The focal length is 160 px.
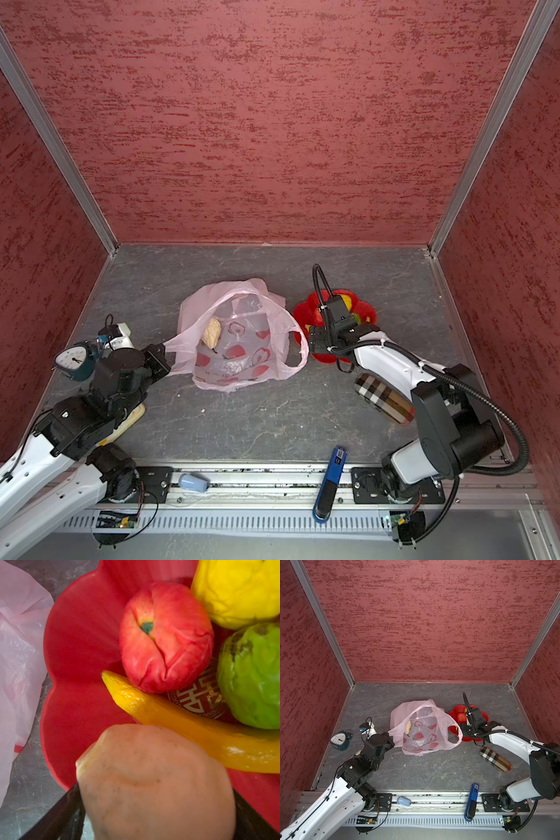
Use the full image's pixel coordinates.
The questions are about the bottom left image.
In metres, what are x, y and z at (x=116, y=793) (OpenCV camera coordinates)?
(-0.010, 0.036, 0.067)

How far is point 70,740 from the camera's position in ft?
0.426

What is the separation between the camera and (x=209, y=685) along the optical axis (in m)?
0.142

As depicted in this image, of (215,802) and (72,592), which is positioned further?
(72,592)

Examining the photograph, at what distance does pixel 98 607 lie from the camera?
133 millimetres

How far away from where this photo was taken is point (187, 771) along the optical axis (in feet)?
0.228

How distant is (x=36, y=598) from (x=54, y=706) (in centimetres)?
13.8

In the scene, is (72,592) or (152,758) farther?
(72,592)

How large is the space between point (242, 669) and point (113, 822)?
94 millimetres

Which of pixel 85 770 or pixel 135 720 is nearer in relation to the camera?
pixel 85 770

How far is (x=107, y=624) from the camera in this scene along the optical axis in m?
0.142

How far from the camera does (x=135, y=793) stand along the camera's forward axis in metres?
0.065

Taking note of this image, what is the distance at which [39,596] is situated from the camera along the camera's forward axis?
187 mm

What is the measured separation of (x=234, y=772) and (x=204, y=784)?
0.086m

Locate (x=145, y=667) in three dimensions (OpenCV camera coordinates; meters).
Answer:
(0.004, -0.018, 0.096)

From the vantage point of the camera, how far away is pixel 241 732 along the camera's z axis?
0.359ft

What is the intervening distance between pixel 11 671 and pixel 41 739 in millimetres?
86
